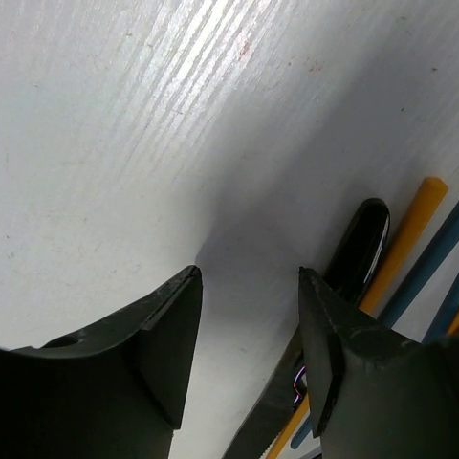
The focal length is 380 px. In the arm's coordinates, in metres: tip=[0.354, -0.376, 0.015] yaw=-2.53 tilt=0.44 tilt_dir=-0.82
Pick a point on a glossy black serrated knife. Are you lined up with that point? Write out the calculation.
Glossy black serrated knife: at (349, 273)
Where the gripper would land: (249, 273)
Offset right in the picture ~ 0.039 m
Offset up in the picture ~ 0.005 m
Picture right, in the arm's axes = (cos(yaw), sin(yaw)) = (cos(-2.53), sin(-2.53)) = (-0.819, -0.574)
Picture up, in the arm's axes = (-sin(yaw), cos(yaw)) = (0.574, -0.819)
Move = offset right * picture right + offset up * picture up = 0.039 * (-0.819, -0.574) + 0.005 * (0.574, -0.819) = (-0.029, -0.026) m
Goal = tip + move = (0.354, -0.376) + (-0.029, -0.026) = (0.325, -0.402) m
Length of the move = sqrt((-0.029)**2 + (-0.026)**2) = 0.039 m
Lined up (within 0.02 m)? 0.039 >= 0.02, so no
